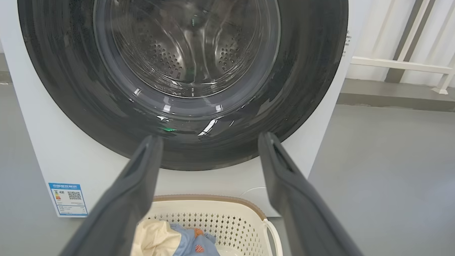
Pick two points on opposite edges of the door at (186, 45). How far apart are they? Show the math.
True size ≈ 46.1 cm
Endpoints: (26, 45), (343, 45)
Apparent size = 343 - 26 = 317 px
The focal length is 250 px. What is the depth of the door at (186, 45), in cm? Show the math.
Distance from the camera = focal length × true size / apparent size = 250 × 46.1 / 317 = 36.4 cm
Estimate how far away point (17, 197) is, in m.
0.612
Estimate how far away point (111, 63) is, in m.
0.424
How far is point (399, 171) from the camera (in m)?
0.844
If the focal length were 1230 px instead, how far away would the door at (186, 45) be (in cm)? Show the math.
Distance from the camera = focal length × true size / apparent size = 1230 × 46.1 / 317 = 178.9 cm
